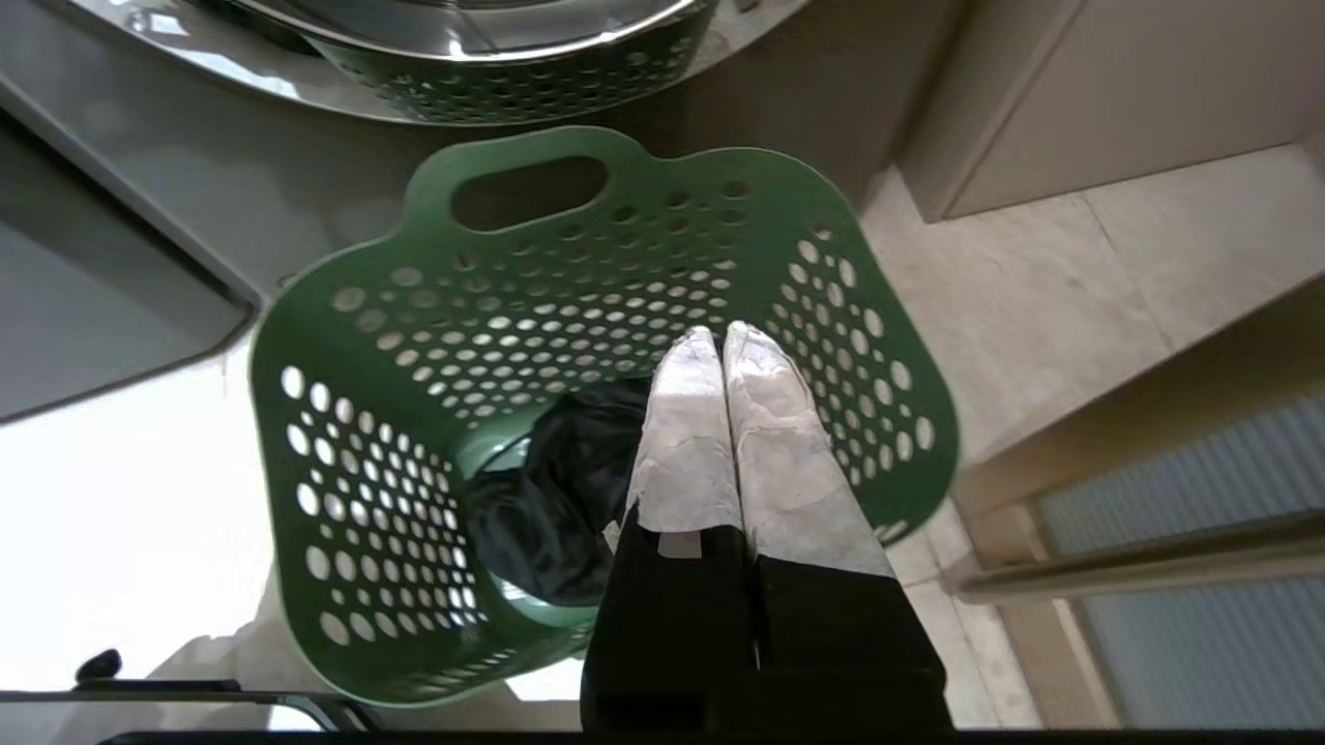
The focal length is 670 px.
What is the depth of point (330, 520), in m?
0.442
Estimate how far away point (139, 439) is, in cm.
69.1
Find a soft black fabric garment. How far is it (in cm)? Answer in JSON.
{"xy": [545, 505], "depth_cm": 60.0}
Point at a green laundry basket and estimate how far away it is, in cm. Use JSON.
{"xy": [448, 324], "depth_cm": 51.5}
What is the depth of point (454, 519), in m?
0.611
